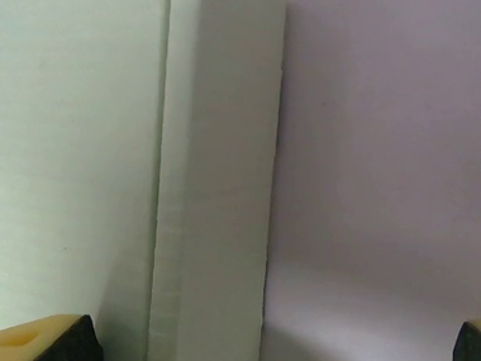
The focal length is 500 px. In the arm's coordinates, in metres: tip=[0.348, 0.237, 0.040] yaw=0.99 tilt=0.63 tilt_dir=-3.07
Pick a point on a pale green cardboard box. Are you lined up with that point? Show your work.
Pale green cardboard box: at (72, 98)
Going straight down, the gripper lands at: (319, 306)
Error right in the image ≈ -0.035 m
Error up in the image ≈ 0.046 m
Image right, in the arm's axes = (cos(yaw), sin(yaw)) = (cos(0.99), sin(0.99)) = (0.549, 0.836)
Image up, in the arm's axes = (-sin(yaw), cos(yaw)) = (-0.836, 0.549)
Move = error right × image right + error up × image up = -0.035 × (0.549, 0.836) + 0.046 × (-0.836, 0.549) = (-0.058, -0.004) m
Target = tip + move = (0.348, 0.237) + (-0.058, -0.004) = (0.290, 0.233) m
Length of the move = √((-0.058)² + (-0.004)²) = 0.058 m
Lined up (within 0.02 m)? 0.058 ≥ 0.02, so no
